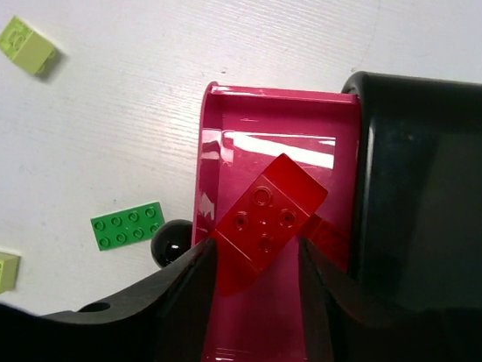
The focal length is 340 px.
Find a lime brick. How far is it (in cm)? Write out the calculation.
Position in the image: (27, 49)
Endpoints: (14, 62), (36, 33)
Size in the image = √((36 - 14)² + (62 - 33)²) = 36 px
Real size ≈ 3.0 cm
Depth = focal length · real size / size in the image = 340 · 3.0 / 36 = 28.3 cm
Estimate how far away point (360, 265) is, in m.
0.153
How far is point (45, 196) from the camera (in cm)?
32.0
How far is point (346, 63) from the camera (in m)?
0.325
